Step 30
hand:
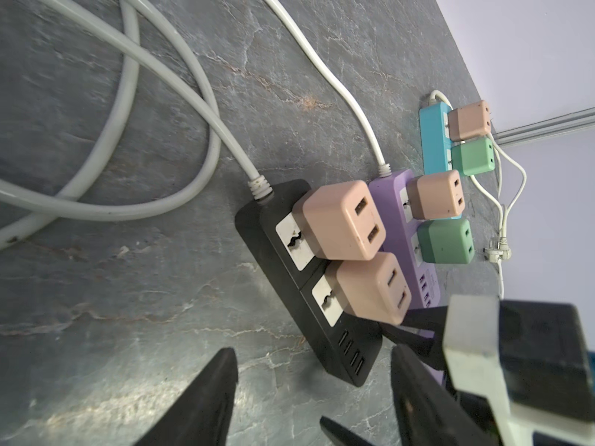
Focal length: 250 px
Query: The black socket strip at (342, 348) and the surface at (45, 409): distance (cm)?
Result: about 16.0 cm
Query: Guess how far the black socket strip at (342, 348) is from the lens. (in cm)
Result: about 18.7 cm
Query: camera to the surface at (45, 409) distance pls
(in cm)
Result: about 11.4 cm
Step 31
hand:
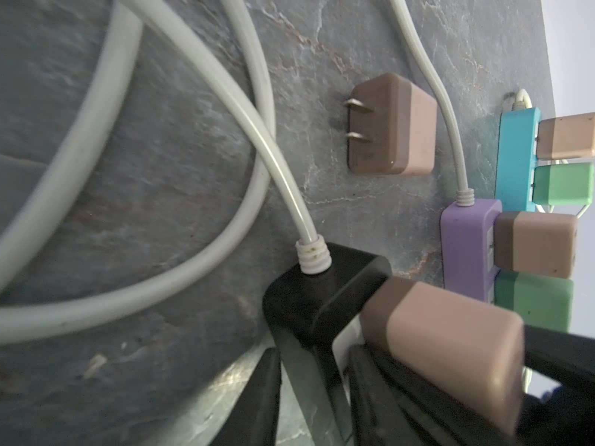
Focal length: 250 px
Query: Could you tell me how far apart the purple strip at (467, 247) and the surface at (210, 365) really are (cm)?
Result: about 19.5 cm
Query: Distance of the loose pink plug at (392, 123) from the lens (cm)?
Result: about 10.9 cm
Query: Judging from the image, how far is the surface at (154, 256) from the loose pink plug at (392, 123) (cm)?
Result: about 10.5 cm
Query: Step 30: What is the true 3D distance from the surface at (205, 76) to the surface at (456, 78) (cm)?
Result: about 53.7 cm
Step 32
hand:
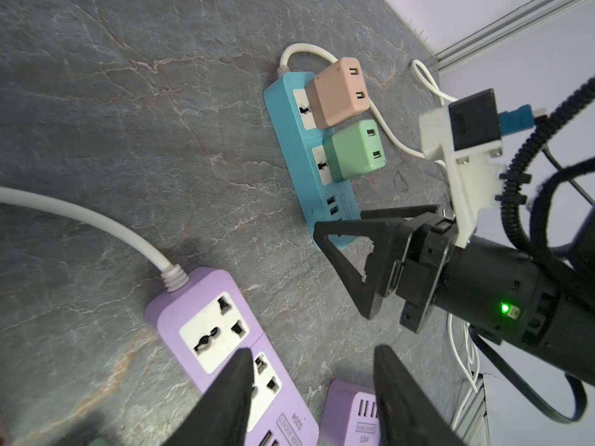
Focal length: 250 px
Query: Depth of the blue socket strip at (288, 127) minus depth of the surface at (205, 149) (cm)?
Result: about 3.1 cm
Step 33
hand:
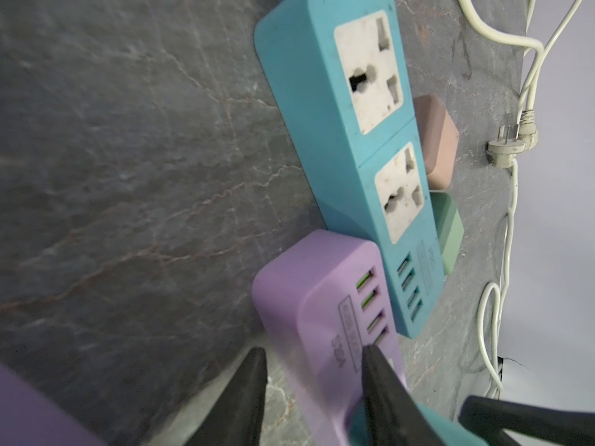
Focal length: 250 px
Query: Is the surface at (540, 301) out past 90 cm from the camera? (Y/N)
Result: N
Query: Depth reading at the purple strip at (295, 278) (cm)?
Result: about 9.3 cm
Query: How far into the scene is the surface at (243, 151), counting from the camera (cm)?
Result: about 9.7 cm
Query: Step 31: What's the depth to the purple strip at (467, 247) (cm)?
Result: about 19.2 cm
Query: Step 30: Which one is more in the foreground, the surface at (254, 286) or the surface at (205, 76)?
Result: the surface at (205, 76)
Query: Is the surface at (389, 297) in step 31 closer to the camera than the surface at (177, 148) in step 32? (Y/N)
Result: Y
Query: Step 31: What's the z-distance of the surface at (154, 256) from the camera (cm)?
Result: about 8.1 cm
